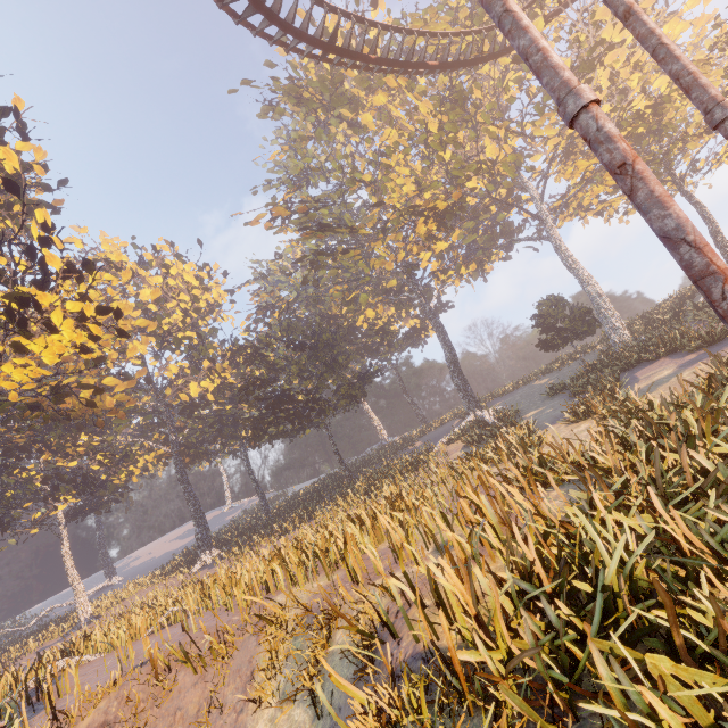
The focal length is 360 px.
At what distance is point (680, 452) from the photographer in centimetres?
478

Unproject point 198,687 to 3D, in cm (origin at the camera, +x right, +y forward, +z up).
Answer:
(-374, 823, -732)

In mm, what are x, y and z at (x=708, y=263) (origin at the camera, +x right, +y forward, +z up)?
(1868, 1976, 546)

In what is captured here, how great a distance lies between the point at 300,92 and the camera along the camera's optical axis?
3397cm

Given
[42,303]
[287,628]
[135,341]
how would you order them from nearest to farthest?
[287,628], [42,303], [135,341]

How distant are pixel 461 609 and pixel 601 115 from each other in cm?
545

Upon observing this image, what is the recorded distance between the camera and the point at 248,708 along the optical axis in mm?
7539

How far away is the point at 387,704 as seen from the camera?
372 cm

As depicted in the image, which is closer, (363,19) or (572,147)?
(363,19)

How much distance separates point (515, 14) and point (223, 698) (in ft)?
38.9

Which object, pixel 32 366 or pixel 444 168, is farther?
pixel 444 168

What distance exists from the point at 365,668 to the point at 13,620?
86500mm

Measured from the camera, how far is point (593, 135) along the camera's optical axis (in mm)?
2268

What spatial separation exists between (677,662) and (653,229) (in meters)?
3.41

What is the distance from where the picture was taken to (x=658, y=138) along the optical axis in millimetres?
24609

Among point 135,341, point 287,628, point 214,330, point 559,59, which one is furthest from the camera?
point 214,330

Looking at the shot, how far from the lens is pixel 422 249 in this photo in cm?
3312

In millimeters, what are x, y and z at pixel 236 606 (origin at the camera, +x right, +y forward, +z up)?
(-4175, 11875, -7923)

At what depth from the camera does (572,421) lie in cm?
1658

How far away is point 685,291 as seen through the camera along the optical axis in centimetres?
3048

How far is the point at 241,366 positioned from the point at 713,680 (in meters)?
45.5

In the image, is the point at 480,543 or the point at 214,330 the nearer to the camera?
the point at 480,543

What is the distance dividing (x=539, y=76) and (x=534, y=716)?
4891 millimetres
